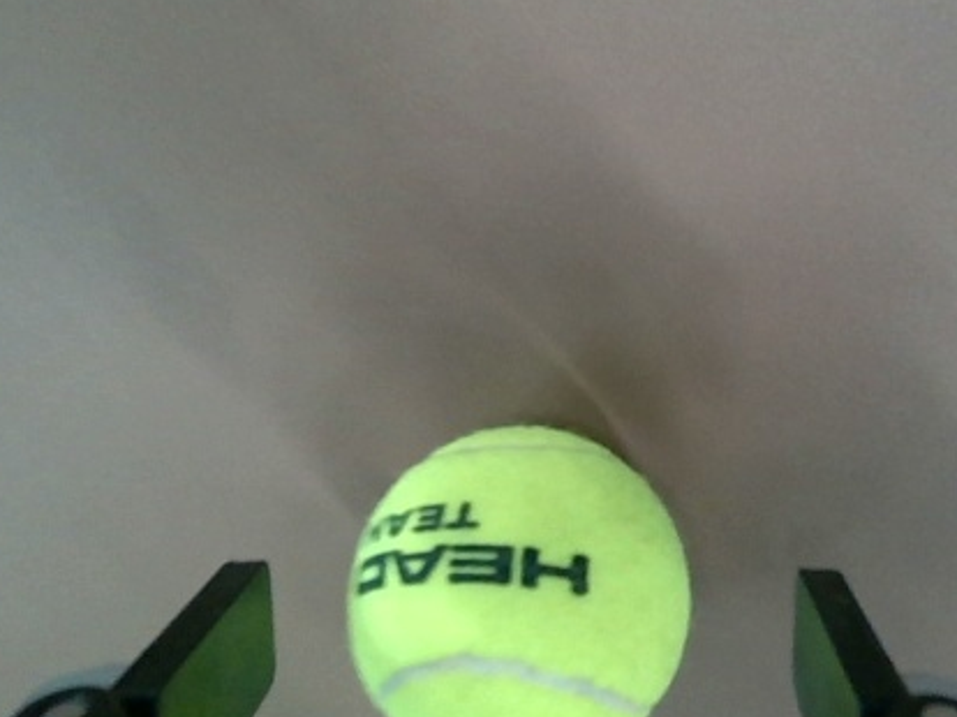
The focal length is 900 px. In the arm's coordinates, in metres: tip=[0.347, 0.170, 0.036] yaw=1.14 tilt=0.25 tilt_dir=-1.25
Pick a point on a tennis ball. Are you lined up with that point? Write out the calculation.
Tennis ball: pixel (518, 593)
Where the gripper would land: (540, 588)
Offset right in the picture ≈ 0.000 m
Offset up in the picture ≈ 0.011 m
Picture right, in the arm's axes = (cos(yaw), sin(yaw)) = (cos(1.14), sin(1.14)) = (0.418, 0.909)
Picture up, in the arm's axes = (-sin(yaw), cos(yaw)) = (-0.909, 0.418)
Move = offset right × picture right + offset up × picture up = 0.000 × (0.418, 0.909) + 0.011 × (-0.909, 0.418) = (-0.010, 0.005) m
New position = tip + move = (0.347, 0.170) + (-0.010, 0.005) = (0.337, 0.175) m
Length of the move = √((-0.010)² + 0.005²) = 0.011 m
Lined up (within 0.02 m)? 0.011 < 0.02, so yes
